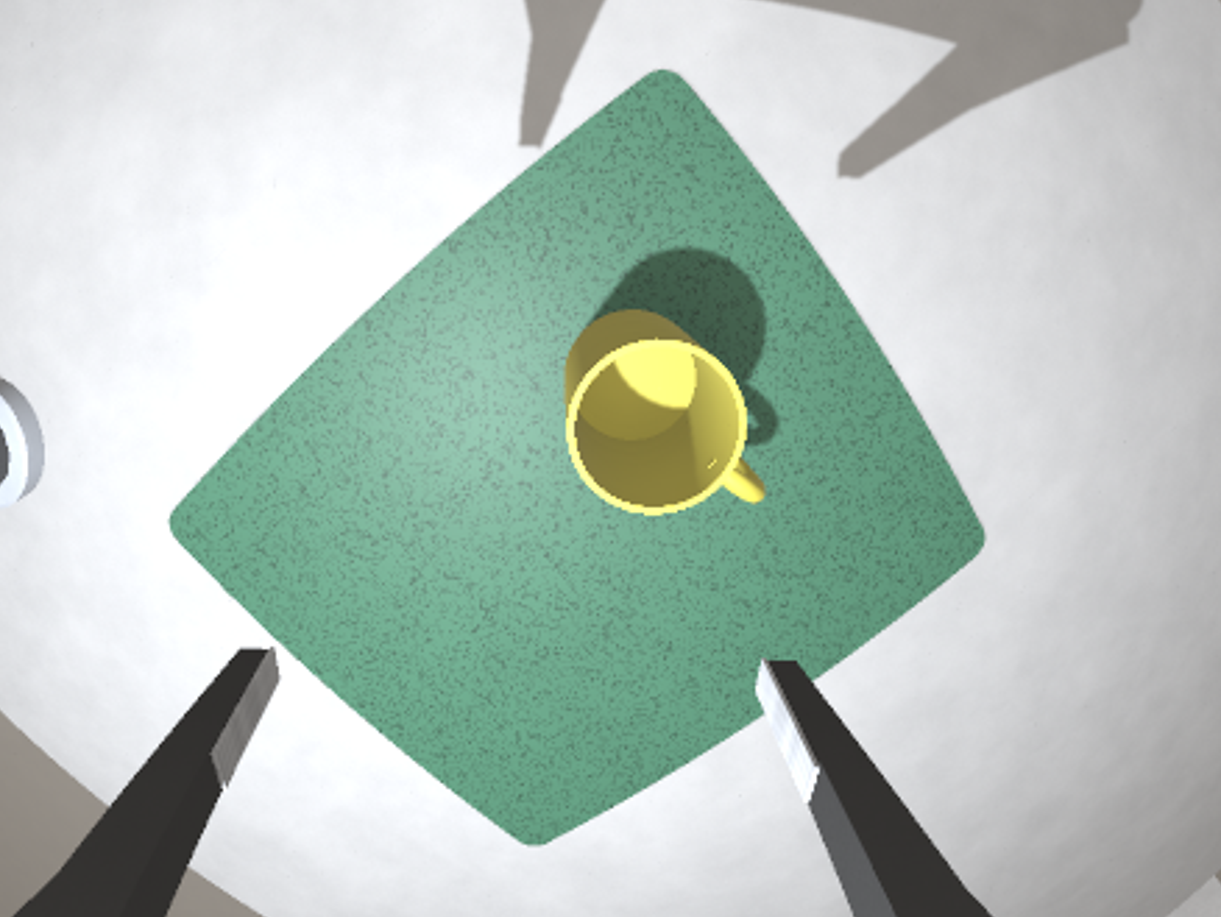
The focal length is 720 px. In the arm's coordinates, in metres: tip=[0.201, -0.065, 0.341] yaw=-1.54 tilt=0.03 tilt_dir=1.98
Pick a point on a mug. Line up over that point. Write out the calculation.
Mug: at (653, 416)
Where the gripper would land: (542, 365)
Offset right in the picture: about 0.061 m
Offset up in the picture: about -0.025 m
Picture right, in the arm's axes = (cos(yaw), sin(yaw)) = (cos(-1.54), sin(-1.54)) = (0.031, -1.000)
Picture up, in the arm's axes = (-sin(yaw), cos(yaw)) = (1.000, 0.031)
Move = offset right * picture right + offset up * picture up = 0.061 * (0.031, -1.000) + (-0.025) * (1.000, 0.031) = (-0.023, -0.062) m
Target = tip + move = (0.201, -0.065) + (-0.023, -0.062) = (0.178, -0.127) m
Length of the move = sqrt((-0.023)^2 + (-0.062)^2) = 0.066 m
Lined up before moving (within 0.02 m)? 0.066 >= 0.02, so no
